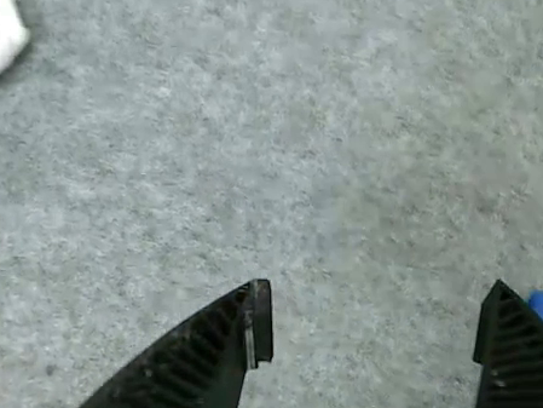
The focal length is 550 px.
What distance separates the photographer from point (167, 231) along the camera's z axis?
211 mm

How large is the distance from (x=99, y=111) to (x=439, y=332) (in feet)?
0.525

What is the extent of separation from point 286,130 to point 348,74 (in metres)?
0.035

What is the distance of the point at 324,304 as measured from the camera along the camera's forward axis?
0.718 ft

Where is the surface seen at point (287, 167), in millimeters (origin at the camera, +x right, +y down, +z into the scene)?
(6, -14, 217)

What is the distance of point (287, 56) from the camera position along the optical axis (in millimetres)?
218

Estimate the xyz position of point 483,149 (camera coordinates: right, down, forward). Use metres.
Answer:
(0.089, -0.023, 0.229)

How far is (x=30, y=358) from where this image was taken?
0.203 m

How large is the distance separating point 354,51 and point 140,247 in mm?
115

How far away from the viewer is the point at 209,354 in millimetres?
106

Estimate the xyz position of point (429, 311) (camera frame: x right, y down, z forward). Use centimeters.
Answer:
(6.5, 4.4, 22.5)

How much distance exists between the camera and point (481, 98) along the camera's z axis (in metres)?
0.229

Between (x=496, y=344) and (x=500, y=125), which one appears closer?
(x=496, y=344)

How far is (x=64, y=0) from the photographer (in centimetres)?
20.6

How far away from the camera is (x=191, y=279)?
0.694 feet

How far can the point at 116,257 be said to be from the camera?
208mm

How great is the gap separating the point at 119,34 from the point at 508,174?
167mm

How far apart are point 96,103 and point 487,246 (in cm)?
16.7

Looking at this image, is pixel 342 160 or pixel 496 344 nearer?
pixel 496 344

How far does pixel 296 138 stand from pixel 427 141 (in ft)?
0.180

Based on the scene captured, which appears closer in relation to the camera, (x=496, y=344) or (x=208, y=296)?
(x=496, y=344)
